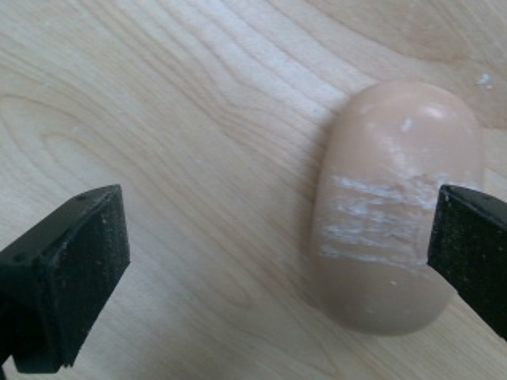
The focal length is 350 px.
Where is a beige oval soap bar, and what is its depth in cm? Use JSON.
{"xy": [406, 140], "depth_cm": 11.6}
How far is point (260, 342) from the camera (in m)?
0.14
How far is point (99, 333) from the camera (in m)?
0.14
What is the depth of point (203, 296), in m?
0.14
